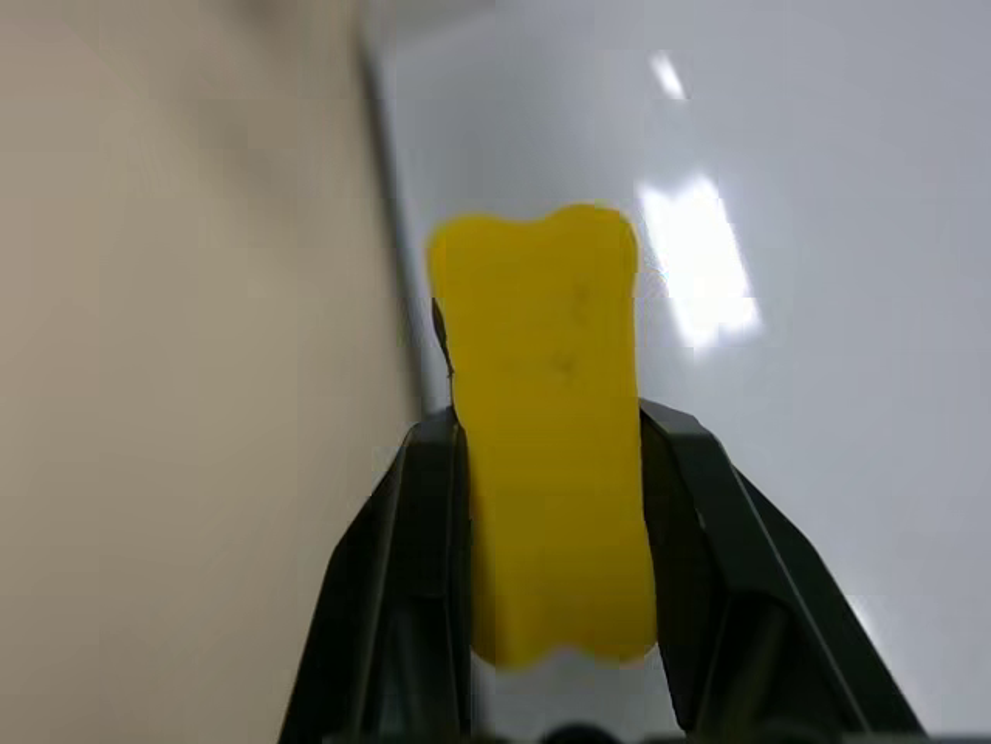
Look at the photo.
How wide does the eraser measure? Reply in plain English.
Around 0.024 metres, I'd say.
Quick one: depth of the eraser? Reply in plain English.
Its depth is about 0.084 metres.
Need to know how long the eraser is before moving on. Reply in plain English.
0.061 metres end to end.
